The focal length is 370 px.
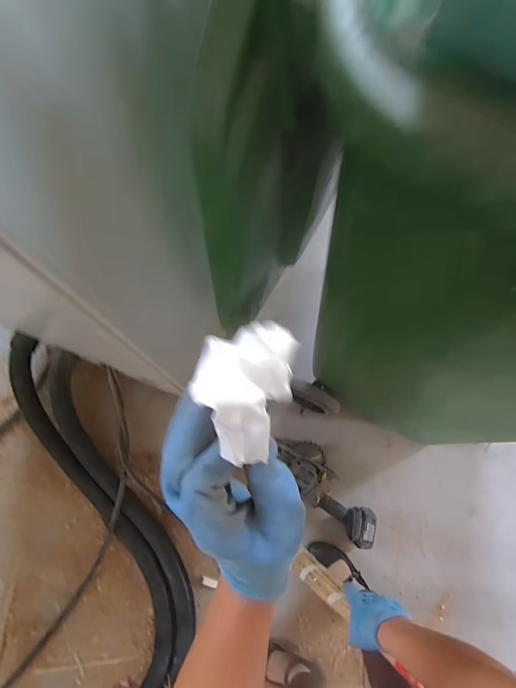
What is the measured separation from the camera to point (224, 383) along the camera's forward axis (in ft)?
0.686

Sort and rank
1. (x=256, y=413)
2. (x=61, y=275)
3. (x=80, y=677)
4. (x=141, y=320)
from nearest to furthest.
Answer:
(x=256, y=413)
(x=61, y=275)
(x=141, y=320)
(x=80, y=677)

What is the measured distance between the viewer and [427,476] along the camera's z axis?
3.628 ft

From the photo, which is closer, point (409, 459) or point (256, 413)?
point (256, 413)

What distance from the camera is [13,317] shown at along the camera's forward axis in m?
1.378

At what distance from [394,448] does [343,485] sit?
8.37 inches

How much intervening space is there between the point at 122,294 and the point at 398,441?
95.2 cm

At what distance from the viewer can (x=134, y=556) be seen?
103.6cm

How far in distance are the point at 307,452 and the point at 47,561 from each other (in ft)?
2.878

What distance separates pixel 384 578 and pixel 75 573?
0.969 metres

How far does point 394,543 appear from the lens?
1.048m

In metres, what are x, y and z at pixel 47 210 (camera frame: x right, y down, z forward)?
(-0.190, -0.114, 0.386)

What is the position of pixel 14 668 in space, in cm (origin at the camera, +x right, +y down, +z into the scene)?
(-69.4, 93.6, 96.0)

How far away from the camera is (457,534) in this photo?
1.049 m

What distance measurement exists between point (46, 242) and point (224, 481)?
12.31 inches

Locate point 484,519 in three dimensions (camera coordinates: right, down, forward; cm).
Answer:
(75.5, 58.7, 105.4)

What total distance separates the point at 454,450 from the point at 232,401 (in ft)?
3.808

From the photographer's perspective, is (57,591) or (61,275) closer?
(61,275)

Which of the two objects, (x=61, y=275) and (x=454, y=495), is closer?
(x=61, y=275)

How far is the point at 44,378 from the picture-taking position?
1144 millimetres

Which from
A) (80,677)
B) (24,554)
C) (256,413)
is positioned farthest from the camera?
(24,554)

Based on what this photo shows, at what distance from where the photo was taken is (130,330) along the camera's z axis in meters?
0.598

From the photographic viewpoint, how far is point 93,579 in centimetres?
103.3
